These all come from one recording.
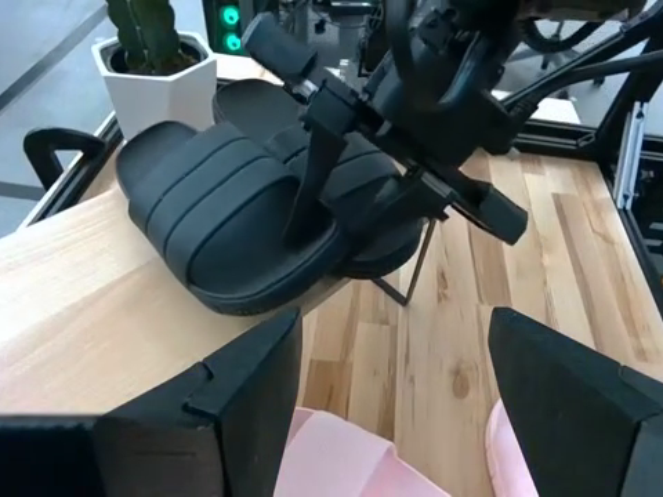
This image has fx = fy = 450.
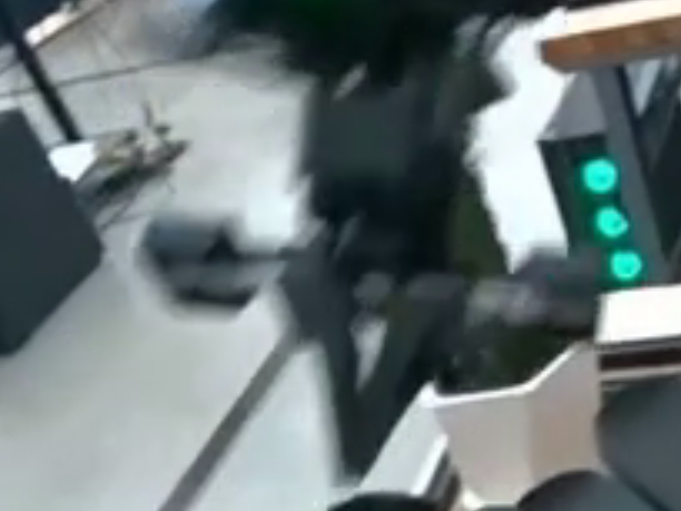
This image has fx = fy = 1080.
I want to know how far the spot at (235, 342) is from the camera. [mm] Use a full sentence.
The camera sees the spot at (235, 342) at a depth of 3306 millimeters.

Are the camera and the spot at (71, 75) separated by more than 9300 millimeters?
no

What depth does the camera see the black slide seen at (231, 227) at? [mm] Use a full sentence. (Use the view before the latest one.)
The black slide seen at (231, 227) sits 294 millimeters from the camera.

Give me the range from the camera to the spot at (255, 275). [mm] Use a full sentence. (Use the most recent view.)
Along the camera's viewing axis, the spot at (255, 275) is 462 millimeters out.

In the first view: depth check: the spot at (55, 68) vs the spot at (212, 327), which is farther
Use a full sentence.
As for the spot at (55, 68) and the spot at (212, 327), the farther away is the spot at (55, 68).

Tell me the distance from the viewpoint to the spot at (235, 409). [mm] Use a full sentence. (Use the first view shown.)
The distance between the lens and the spot at (235, 409) is 64 millimeters.

